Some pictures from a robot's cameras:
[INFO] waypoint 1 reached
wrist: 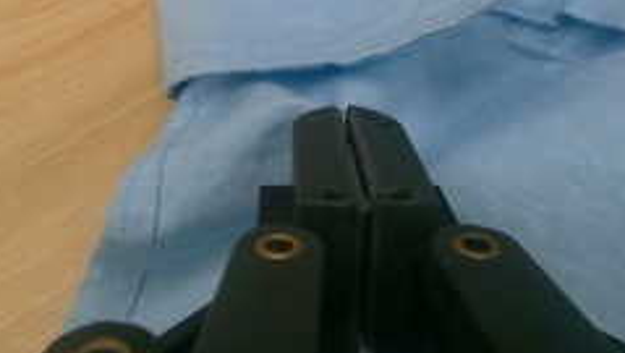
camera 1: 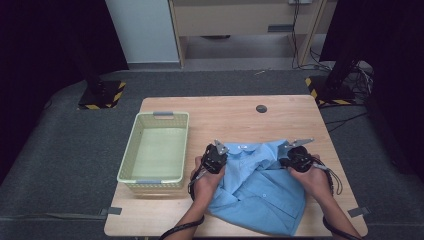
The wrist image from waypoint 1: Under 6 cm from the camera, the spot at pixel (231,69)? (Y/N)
N.
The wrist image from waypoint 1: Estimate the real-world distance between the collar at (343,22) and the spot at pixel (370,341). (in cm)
8
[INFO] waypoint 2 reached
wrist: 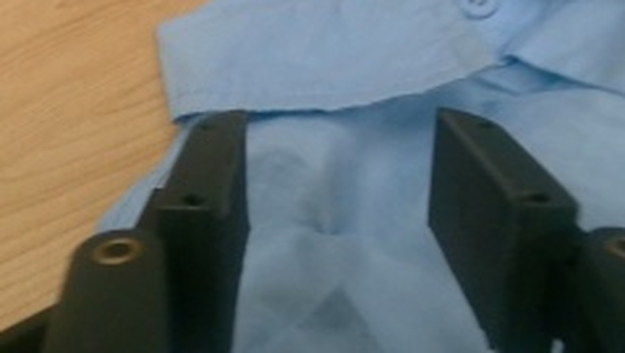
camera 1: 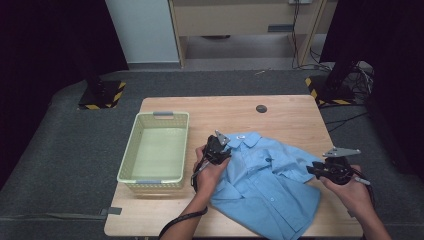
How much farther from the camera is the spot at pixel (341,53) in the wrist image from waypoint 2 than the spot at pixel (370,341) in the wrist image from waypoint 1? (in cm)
7
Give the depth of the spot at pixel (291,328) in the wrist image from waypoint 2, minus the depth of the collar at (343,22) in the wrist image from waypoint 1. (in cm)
-3
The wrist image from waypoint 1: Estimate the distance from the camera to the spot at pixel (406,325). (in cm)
8
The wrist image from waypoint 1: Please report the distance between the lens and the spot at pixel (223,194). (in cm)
11
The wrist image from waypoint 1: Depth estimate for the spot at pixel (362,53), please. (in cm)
12
